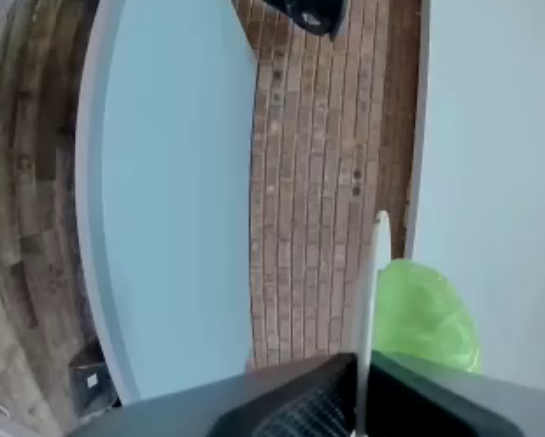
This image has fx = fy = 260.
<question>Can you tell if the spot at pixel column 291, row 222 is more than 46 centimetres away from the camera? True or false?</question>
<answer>true</answer>
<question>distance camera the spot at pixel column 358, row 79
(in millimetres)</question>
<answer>Depth: 969 millimetres.</answer>
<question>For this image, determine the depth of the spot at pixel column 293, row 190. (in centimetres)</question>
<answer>It's about 106.6 centimetres away.</answer>
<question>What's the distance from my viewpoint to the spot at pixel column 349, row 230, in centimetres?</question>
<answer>106.2 centimetres, roughly.</answer>
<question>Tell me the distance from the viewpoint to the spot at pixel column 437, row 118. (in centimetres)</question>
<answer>The camera is 82.5 centimetres from the spot at pixel column 437, row 118.</answer>
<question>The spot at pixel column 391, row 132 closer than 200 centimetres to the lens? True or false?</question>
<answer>true</answer>
